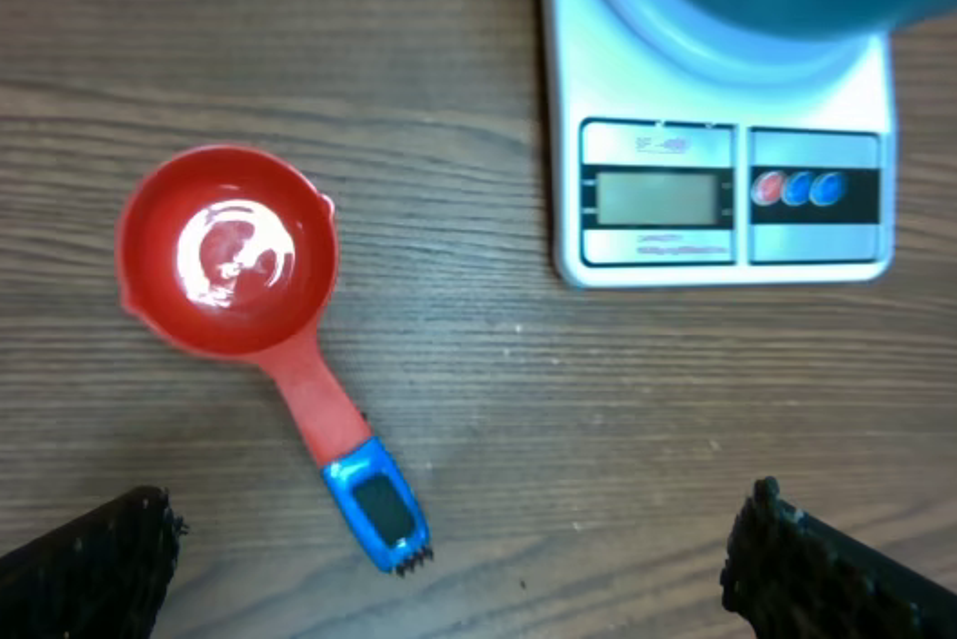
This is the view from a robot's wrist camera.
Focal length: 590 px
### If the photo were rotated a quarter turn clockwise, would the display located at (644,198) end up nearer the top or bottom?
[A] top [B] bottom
[B]

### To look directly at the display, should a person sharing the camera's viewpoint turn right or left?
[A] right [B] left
[A]

